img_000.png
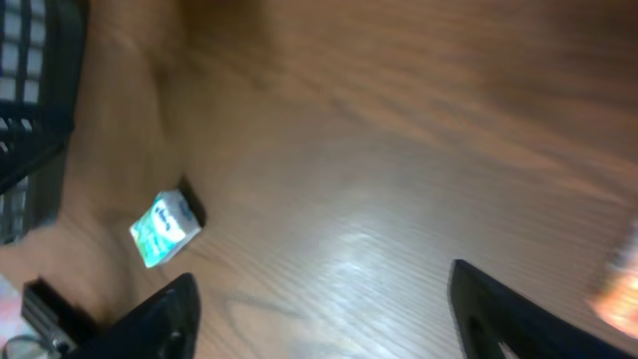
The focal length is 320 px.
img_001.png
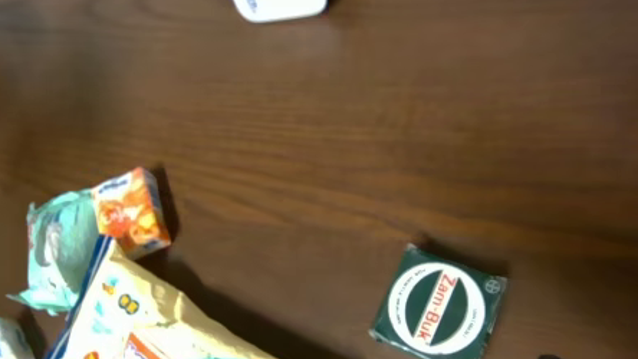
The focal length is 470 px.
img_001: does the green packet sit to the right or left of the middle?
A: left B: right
B
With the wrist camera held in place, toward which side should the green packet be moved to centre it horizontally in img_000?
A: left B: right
B
